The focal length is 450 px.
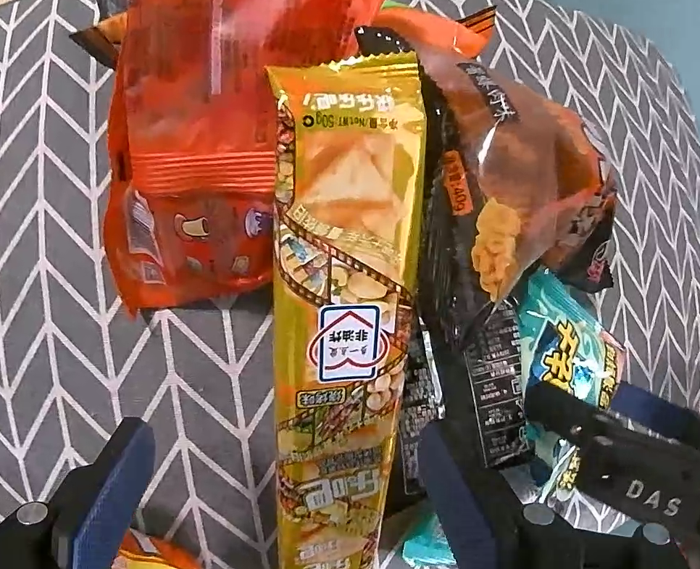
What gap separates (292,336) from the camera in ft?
0.387

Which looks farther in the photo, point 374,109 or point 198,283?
point 198,283

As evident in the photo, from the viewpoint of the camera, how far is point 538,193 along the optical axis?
13.3cm

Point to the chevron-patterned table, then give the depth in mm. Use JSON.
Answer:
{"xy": [11, 254], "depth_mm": 161}

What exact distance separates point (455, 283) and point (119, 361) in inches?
5.56

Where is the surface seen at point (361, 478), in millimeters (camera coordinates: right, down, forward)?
(5, 65, 140)

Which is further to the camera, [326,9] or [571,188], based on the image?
[571,188]

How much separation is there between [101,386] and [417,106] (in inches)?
6.53

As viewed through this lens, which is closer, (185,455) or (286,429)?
(286,429)

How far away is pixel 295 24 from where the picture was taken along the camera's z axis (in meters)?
0.120

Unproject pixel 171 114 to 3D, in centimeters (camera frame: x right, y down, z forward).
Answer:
(-5.4, -5.4, 12.5)

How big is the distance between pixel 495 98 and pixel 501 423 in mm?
127

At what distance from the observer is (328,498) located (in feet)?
0.458

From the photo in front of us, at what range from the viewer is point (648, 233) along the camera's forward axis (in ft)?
0.908

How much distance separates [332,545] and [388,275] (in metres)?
0.106

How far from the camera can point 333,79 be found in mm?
108

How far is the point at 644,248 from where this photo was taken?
0.896ft

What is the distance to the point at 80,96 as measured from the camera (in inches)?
6.97

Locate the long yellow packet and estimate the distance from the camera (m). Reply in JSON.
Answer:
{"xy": [344, 326], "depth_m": 0.120}
